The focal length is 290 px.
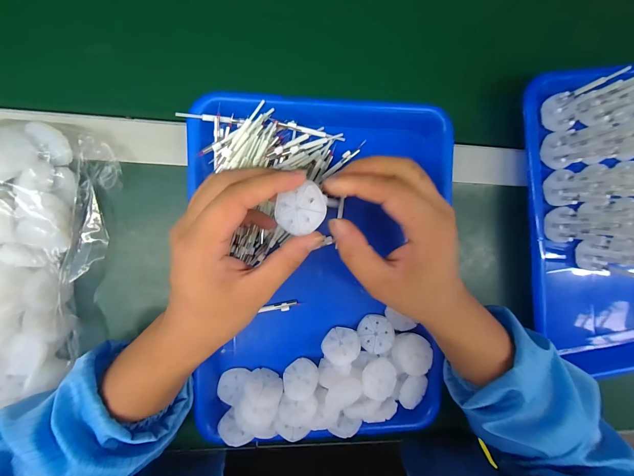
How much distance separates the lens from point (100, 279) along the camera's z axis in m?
0.288

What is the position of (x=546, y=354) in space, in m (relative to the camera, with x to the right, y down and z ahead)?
(0.201, 0.102, 0.254)

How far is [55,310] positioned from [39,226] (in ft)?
0.251

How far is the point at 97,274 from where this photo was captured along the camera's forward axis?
0.284m

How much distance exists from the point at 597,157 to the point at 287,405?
41.4 centimetres

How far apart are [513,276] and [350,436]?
25.1 cm

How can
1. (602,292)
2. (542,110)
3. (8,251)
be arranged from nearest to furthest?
(8,251)
(542,110)
(602,292)

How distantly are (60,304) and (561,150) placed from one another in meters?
0.518

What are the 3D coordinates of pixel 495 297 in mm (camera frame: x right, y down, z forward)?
(211, 70, 344)

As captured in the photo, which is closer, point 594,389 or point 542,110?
point 594,389

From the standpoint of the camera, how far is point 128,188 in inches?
11.12

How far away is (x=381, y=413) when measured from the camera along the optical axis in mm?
279

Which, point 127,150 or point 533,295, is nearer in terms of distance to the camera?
point 127,150

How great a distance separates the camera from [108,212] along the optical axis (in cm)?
27.7

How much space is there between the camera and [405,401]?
0.294 meters

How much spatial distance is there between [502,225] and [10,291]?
480 millimetres

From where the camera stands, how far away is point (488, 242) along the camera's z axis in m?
0.329

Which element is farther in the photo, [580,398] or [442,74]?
[442,74]

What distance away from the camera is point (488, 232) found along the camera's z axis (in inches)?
12.99

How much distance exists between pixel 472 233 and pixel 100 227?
14.95 inches

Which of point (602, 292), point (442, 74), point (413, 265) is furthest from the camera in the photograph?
point (442, 74)

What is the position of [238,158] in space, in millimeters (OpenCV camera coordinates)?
(-71, -72, 265)

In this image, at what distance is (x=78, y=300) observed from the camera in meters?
0.280
